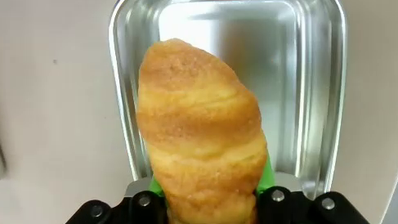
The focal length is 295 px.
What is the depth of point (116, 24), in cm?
14.7
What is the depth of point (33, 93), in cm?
22.9
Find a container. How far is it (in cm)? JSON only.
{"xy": [304, 56], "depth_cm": 19.3}
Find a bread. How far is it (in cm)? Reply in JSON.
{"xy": [199, 147], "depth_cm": 9.8}
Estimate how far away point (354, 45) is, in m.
0.20
